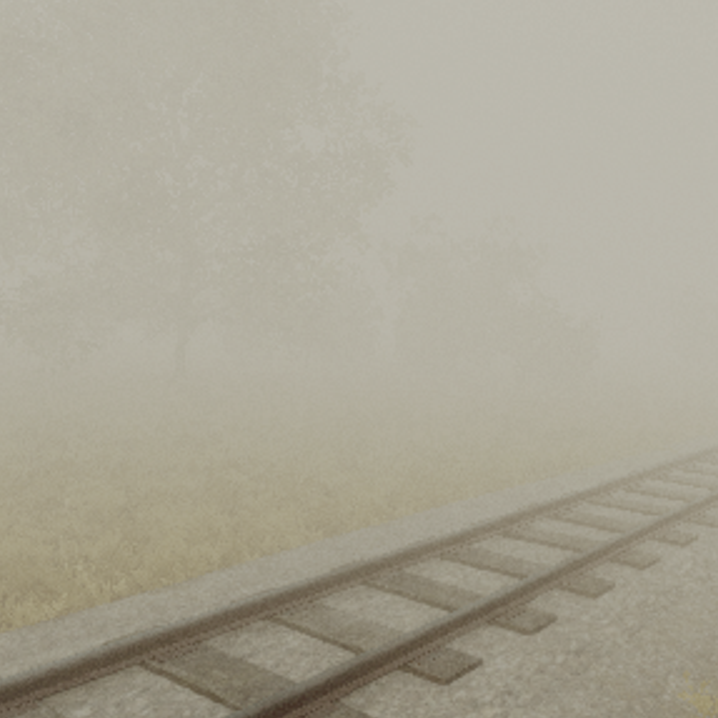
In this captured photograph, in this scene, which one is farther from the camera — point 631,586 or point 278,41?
point 278,41

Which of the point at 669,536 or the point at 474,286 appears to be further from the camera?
the point at 474,286

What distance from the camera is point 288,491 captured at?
13106mm

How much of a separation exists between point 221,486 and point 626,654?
7.44m

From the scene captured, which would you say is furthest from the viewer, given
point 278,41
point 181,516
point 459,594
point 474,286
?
point 474,286

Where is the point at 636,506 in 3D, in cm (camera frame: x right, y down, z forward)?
(413, 222, 1125)

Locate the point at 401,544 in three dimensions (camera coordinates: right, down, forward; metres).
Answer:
(0.56, 2.26, 9.62)

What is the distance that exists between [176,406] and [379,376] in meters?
12.5

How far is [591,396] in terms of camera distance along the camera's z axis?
29.4 meters

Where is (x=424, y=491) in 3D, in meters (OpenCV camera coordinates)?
(1.12, 2.20, 12.98)

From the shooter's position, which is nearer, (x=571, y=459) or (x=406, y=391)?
(x=571, y=459)

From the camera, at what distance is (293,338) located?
31.7 m

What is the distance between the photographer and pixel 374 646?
6.55 meters

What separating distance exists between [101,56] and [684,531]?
846 inches

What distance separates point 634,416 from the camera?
23082 millimetres

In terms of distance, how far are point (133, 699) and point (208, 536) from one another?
495 cm

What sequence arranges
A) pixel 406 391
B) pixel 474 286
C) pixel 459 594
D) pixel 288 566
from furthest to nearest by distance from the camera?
1. pixel 474 286
2. pixel 406 391
3. pixel 288 566
4. pixel 459 594

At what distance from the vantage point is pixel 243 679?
605 centimetres

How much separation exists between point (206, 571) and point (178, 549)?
605 millimetres

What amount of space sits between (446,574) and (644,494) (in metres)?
5.26

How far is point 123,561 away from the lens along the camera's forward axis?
377 inches

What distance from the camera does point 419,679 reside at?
6060 mm
